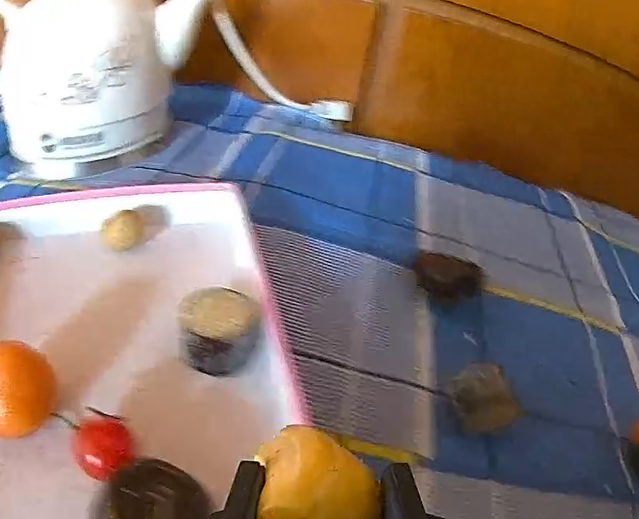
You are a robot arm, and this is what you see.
When the dark round fruit at (x=146, y=512) and point (x=161, y=177) are compared by distance to the camera, the closer is the dark round fruit at (x=146, y=512).
As far as I can tell, the white electric kettle at (x=85, y=59) is 32.6 cm from the camera.
From where the picture was taken, the yellow fruit at (x=316, y=505) is about 9.5 cm away.
In the depth comparison of point (x=418, y=411) and the small red fruit at (x=102, y=444), the closer one is the small red fruit at (x=102, y=444).
